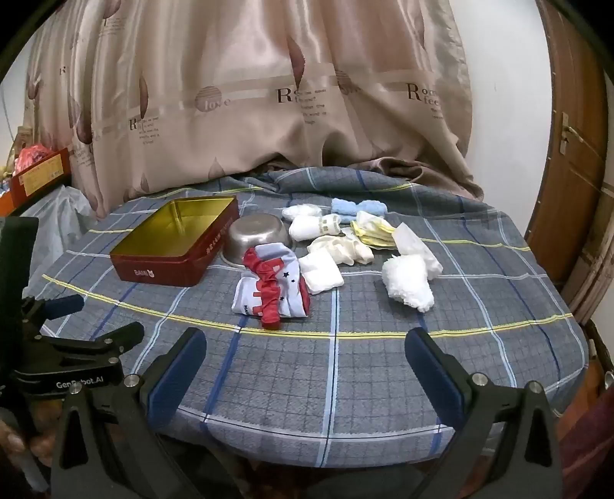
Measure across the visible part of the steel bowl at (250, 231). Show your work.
Actual size ≈ 11.0 cm
Edge pixels: (222, 251), (284, 225)
Apparent size = sqrt((284 - 222)^2 + (251 - 225)^2) = 67 px
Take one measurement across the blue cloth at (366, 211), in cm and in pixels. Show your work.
Actual size ≈ 10.8 cm
Edge pixels: (331, 210), (386, 213)
Apparent size = sqrt((386 - 331)^2 + (213 - 210)^2) = 55 px
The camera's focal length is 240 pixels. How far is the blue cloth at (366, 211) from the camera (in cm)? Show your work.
Distance from the camera = focal length * actual size / apparent size = 240 * 10.8 / 55 = 47.1 cm
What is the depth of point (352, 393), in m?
0.18
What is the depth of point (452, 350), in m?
0.21
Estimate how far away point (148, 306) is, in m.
0.27
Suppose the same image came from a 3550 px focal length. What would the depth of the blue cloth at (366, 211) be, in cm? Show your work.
Distance from the camera = focal length * actual size / apparent size = 3550 * 10.8 / 55 = 697.1 cm
